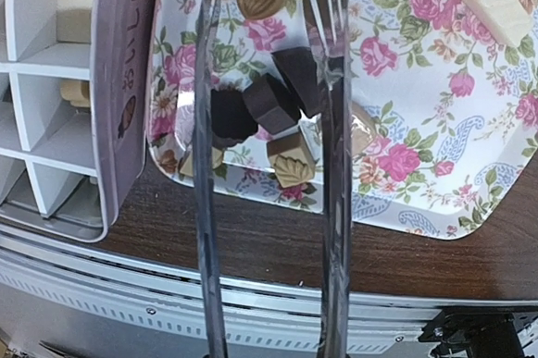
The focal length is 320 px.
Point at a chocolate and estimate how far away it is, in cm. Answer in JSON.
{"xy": [271, 105], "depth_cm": 12.6}
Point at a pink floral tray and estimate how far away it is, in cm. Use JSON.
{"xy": [465, 105], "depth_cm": 14.2}
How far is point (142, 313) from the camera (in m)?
0.301
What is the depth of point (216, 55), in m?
0.135
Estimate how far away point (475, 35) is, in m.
0.117
